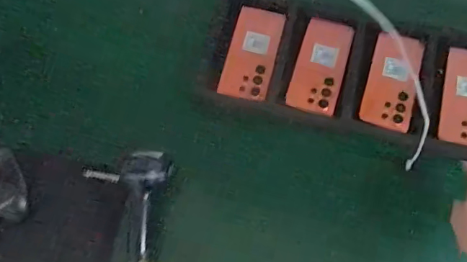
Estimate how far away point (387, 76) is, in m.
0.701
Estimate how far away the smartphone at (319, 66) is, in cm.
71.4
